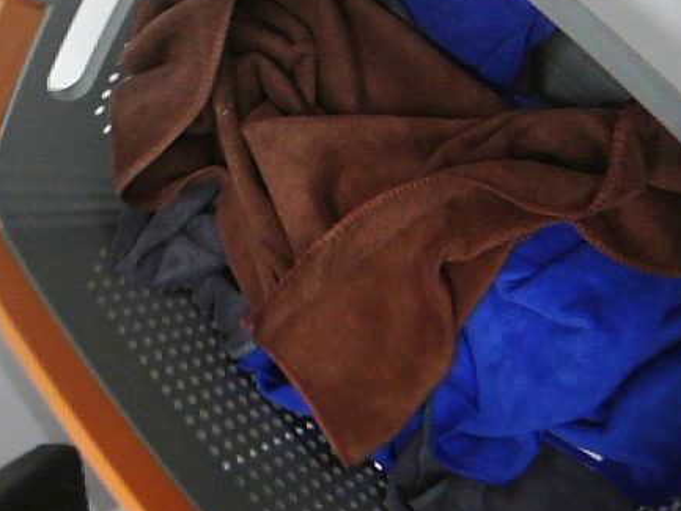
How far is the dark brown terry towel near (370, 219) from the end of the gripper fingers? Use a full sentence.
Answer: Distance from the claw tips to the dark brown terry towel near (370, 219) is estimated at 207 mm.
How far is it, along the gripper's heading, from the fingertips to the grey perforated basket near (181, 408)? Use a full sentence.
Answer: Along the gripper's pointing direction, the grey perforated basket near (181, 408) lies ahead of the fingertips by 246 mm.
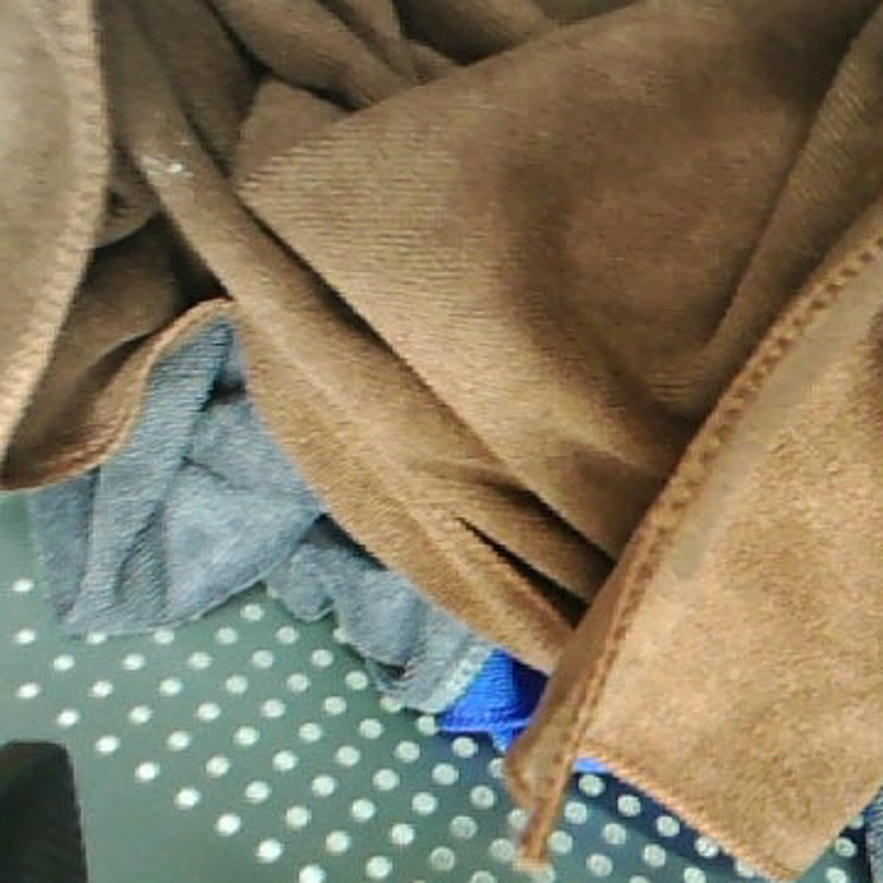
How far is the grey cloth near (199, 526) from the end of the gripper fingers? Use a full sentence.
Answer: Distance from the claw tips to the grey cloth near (199, 526) is estimated at 177 mm.
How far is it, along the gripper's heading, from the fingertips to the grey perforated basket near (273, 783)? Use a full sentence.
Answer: Along the gripper's pointing direction, the grey perforated basket near (273, 783) lies ahead of the fingertips by 121 mm.
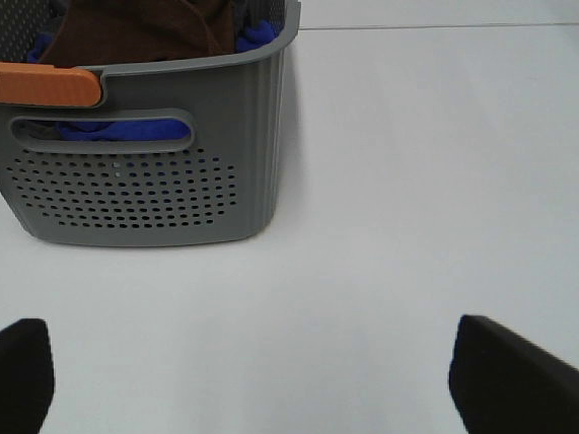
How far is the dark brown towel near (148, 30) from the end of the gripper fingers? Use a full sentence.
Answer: Distance from the claw tips to the dark brown towel near (148, 30) is estimated at 425 mm.
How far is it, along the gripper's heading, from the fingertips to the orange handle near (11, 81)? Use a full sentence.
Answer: Along the gripper's pointing direction, the orange handle near (11, 81) lies ahead of the fingertips by 210 mm.
